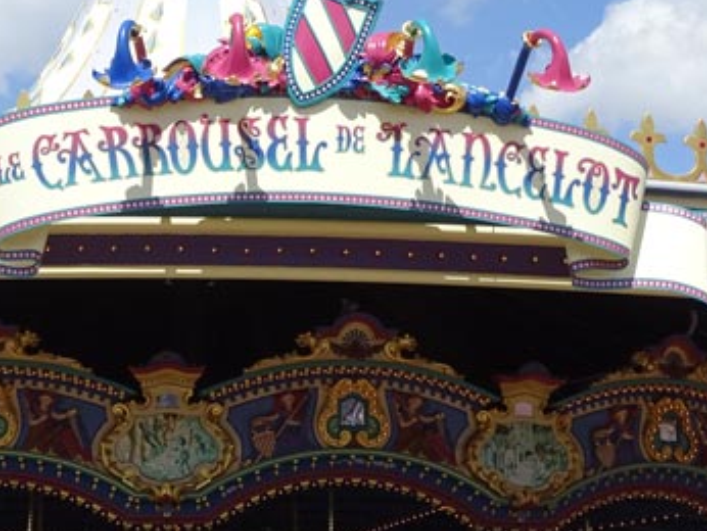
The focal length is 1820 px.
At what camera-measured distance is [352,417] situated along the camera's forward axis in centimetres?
1284

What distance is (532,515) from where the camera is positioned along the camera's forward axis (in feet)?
44.3

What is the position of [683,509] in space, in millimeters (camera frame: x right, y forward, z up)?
(2693, 15121, -1995)

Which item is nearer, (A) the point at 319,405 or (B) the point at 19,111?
(B) the point at 19,111

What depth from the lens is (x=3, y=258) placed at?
10385 mm

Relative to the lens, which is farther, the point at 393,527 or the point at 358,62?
the point at 393,527

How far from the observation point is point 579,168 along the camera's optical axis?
10892mm

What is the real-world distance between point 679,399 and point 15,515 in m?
5.78

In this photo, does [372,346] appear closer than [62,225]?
No

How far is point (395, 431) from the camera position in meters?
13.0

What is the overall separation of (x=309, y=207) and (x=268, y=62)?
2.91ft

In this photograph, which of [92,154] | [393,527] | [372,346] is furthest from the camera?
[393,527]

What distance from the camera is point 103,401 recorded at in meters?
12.6

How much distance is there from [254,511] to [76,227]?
5166 mm

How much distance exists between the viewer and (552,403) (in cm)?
1335

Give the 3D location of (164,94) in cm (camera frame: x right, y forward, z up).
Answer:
(-107, 1024, 97)

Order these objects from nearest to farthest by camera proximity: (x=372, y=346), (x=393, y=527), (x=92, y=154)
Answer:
(x=92, y=154)
(x=372, y=346)
(x=393, y=527)

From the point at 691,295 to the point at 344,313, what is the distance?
2.63 metres

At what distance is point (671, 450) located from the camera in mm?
13595

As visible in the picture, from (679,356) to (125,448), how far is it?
4.03 metres

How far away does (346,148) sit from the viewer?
10.4 metres

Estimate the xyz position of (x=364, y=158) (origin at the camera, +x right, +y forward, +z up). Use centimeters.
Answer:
(6, 1046, 62)

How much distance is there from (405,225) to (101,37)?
7.38 meters
